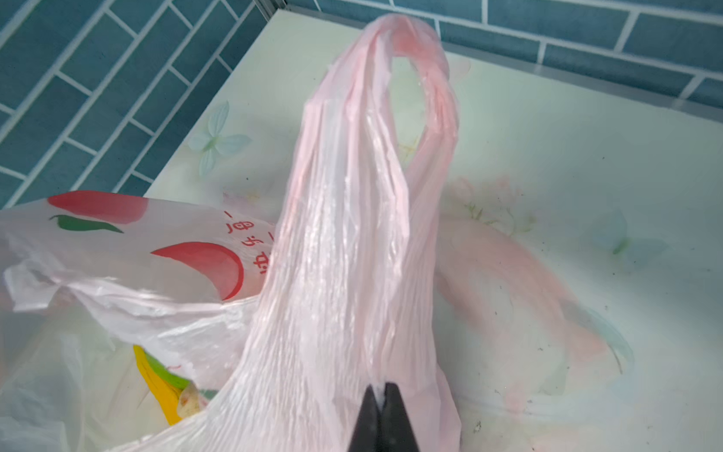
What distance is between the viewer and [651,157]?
226mm

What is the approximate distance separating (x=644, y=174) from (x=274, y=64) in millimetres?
457

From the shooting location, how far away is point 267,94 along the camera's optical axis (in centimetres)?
42.5

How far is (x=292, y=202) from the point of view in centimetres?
10.7

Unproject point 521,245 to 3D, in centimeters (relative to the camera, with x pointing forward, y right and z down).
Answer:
(23.9, 13.6, 1.6)

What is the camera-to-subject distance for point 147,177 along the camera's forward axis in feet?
1.618

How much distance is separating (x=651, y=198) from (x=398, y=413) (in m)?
0.268

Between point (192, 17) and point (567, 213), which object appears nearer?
point (567, 213)

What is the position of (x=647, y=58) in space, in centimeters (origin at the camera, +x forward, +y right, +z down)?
(24.2, 25.0, -13.8)

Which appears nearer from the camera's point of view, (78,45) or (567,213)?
(567,213)

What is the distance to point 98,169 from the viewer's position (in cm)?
44.1

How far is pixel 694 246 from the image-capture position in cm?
19.7

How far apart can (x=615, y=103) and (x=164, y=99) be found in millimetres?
574

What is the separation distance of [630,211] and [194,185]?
1.591 feet

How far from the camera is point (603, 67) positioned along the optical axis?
26.9 centimetres

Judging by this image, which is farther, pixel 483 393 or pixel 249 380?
pixel 483 393

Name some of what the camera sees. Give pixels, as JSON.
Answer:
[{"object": "handle", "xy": [361, 230]}]

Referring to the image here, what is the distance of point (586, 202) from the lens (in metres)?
0.232
